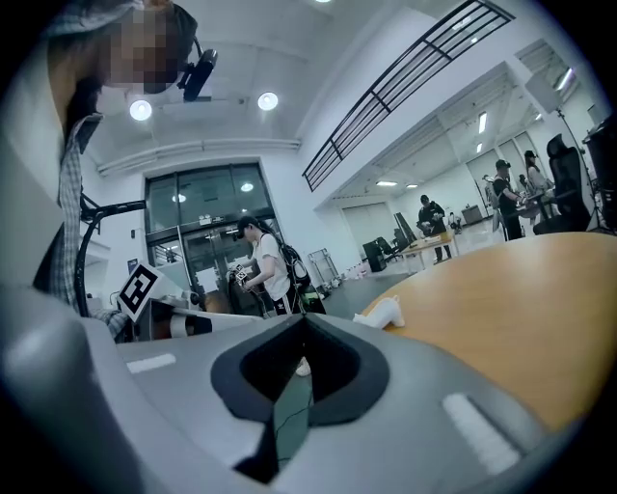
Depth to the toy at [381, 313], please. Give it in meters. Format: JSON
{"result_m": 0.403}
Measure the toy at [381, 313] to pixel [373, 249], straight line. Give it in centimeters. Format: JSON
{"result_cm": 464.0}
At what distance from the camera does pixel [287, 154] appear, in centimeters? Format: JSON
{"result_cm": 476.7}
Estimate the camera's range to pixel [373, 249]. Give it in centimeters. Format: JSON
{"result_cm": 462.8}
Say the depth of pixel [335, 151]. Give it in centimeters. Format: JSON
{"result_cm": 359.4}
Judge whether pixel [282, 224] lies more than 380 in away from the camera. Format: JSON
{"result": false}
